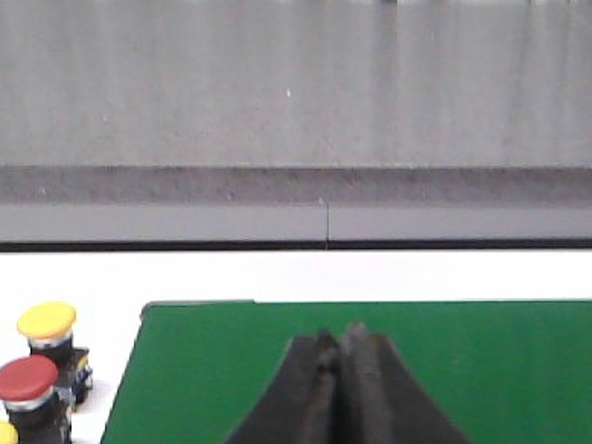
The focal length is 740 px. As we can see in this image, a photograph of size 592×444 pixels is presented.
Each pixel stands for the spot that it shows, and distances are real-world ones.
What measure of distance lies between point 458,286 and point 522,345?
0.18m

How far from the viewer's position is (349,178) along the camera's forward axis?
26.33 inches

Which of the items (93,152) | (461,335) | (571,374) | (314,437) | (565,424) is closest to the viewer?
(314,437)

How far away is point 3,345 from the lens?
0.61 metres

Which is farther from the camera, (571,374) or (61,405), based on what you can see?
(61,405)

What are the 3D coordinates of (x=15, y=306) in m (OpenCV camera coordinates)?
(-0.235, 0.071, 0.649)

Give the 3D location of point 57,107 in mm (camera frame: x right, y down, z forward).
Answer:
(-246, -119, 789)

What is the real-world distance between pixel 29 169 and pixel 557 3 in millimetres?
919

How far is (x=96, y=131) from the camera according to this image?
732 millimetres

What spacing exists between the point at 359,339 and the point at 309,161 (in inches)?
22.03

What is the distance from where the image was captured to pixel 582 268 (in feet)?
2.22

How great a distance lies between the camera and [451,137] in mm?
711

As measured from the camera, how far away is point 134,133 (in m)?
0.73

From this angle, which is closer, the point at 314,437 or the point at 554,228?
the point at 314,437

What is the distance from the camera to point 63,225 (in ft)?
2.34

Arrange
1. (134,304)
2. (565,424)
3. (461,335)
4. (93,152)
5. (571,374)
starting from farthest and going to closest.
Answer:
(93,152)
(134,304)
(461,335)
(571,374)
(565,424)

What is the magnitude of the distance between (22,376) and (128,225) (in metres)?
0.26

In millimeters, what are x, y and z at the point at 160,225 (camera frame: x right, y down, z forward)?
(-127, 3, 710)

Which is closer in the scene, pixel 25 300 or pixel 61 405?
pixel 61 405

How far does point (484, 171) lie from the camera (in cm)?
65.8

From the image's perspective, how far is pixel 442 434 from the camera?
0.08 m

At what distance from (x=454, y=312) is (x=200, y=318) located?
0.18 m

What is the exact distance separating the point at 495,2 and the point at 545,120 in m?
0.53
